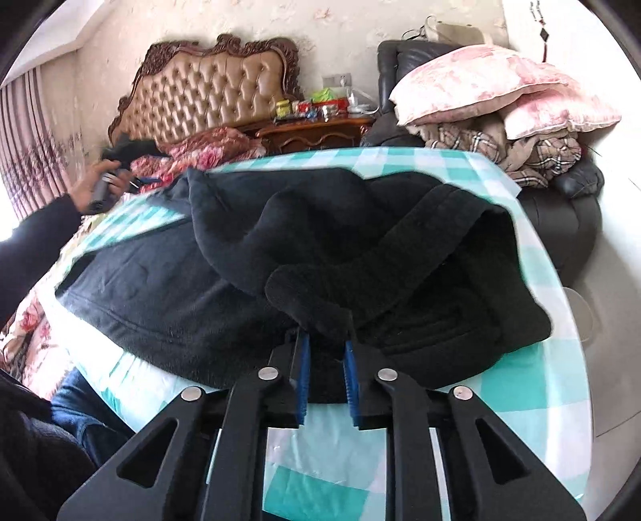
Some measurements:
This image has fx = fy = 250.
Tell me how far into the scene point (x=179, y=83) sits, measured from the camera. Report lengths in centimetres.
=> around 119.3 centimetres
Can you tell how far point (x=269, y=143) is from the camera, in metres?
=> around 1.114 metres
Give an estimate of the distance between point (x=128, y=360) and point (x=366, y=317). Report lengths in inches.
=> around 9.4 inches
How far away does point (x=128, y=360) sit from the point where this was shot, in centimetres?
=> around 17.7 centimetres
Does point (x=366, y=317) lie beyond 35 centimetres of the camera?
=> nope
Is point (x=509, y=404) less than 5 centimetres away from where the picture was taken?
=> nope
